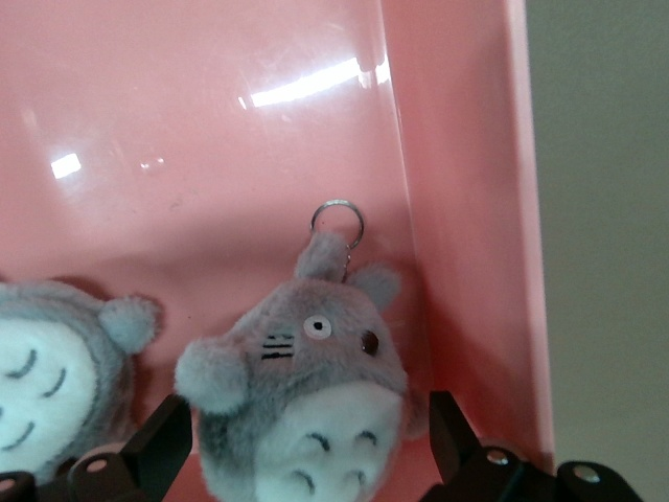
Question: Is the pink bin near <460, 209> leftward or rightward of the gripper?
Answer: Aligning the TCP with the pink bin near <460, 209> requires a shift to the right.

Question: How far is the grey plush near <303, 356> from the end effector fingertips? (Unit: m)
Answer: The grey plush near <303, 356> lies roughly 0.025 m from the fingertips.

